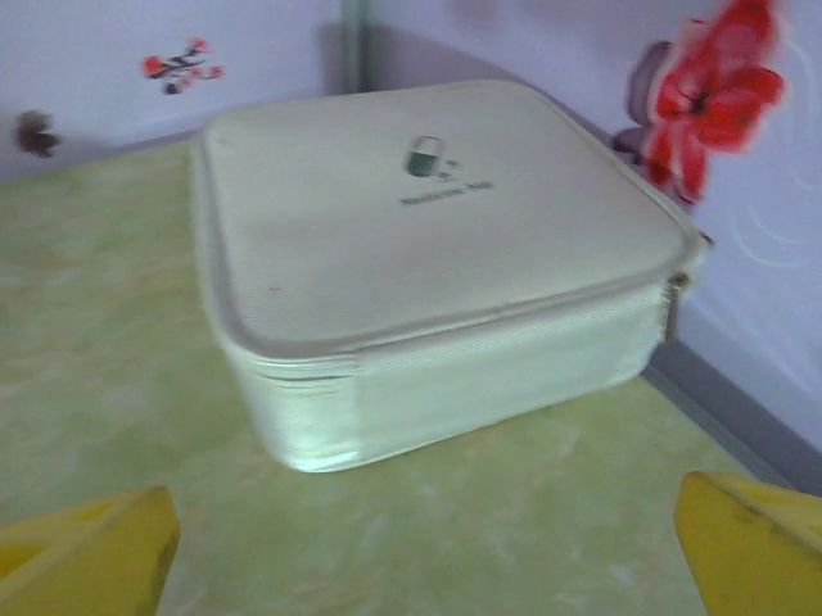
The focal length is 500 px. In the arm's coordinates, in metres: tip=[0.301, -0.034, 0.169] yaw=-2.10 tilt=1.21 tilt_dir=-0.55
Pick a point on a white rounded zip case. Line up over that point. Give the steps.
White rounded zip case: pixel (424, 257)
Spot straight below the gripper: below the image
Error right in the image ≈ 0.005 m
Error up in the image ≈ 0.146 m
Image right, in the arm's axes = (cos(yaw), sin(yaw)) = (cos(-2.10), sin(-2.10)) = (-0.505, -0.863)
Image up, in the arm's axes = (-sin(yaw), cos(yaw)) = (0.863, -0.505)
Move = error right × image right + error up × image up = 0.005 × (-0.505, -0.863) + 0.146 × (0.863, -0.505) = (0.123, -0.078) m
Target = tip + move = (0.301, -0.034) + (0.123, -0.078) = (0.424, -0.112) m
Length of the move = √(0.123² + (-0.078)²) = 0.146 m
Lined up already (within 0.02 m)? 0.146 ≥ 0.02, so no
